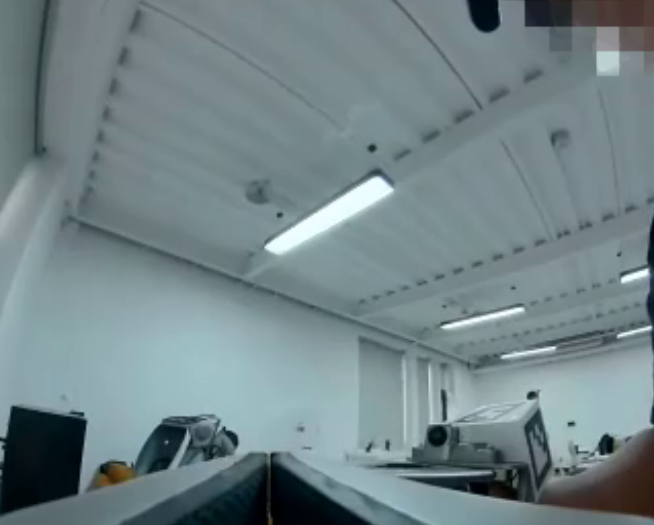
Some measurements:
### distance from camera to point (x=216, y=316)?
303.2 centimeters.

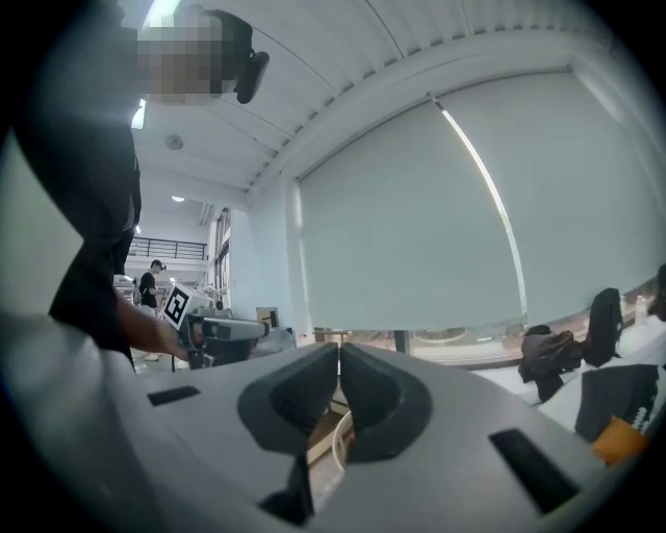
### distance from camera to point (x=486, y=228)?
73.2 centimeters.

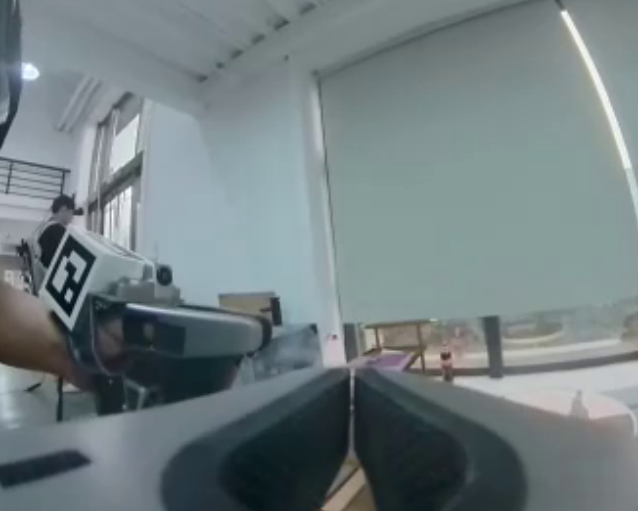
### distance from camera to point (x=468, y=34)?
135.3 centimeters.

